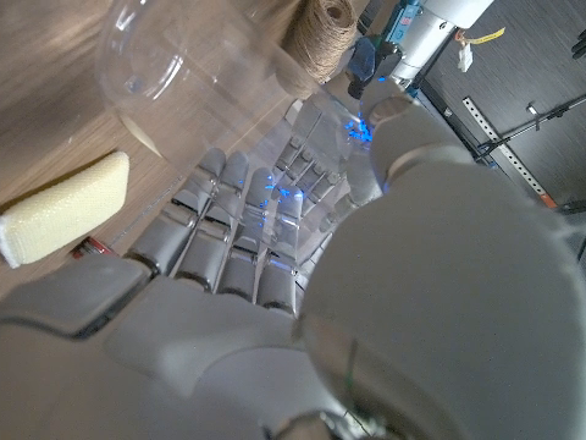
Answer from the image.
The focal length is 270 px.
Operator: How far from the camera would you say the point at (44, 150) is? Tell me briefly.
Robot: Depth: 6.2 inches.
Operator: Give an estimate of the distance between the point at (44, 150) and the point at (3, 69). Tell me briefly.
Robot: About 2.4 inches.
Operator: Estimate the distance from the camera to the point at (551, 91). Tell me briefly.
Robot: 66.1 inches or so.
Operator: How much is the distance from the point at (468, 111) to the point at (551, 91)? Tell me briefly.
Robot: Just about 14.8 inches.
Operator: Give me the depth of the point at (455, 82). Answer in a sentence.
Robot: That's 74.5 inches.
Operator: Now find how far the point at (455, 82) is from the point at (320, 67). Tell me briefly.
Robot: Straight line: 75.0 inches.
